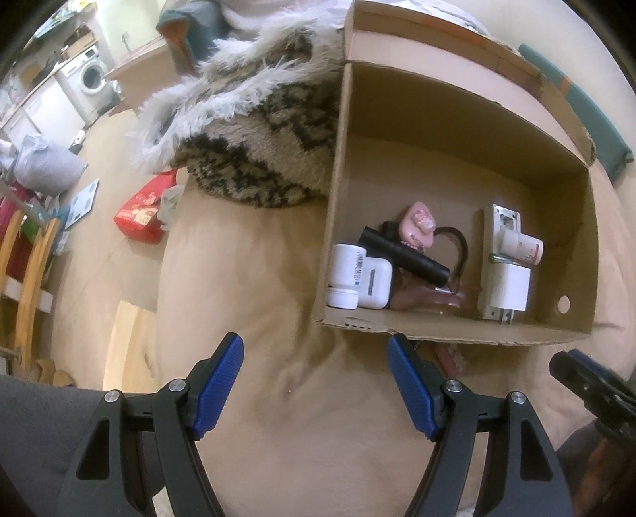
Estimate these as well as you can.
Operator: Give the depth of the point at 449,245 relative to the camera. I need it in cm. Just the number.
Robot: 22.2
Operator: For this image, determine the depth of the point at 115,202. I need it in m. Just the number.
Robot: 0.854
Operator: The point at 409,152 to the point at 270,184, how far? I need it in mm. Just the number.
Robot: 153
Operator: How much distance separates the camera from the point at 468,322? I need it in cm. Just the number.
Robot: 18.3
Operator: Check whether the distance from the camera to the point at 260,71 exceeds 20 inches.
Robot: no
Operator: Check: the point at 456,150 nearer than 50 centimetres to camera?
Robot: yes
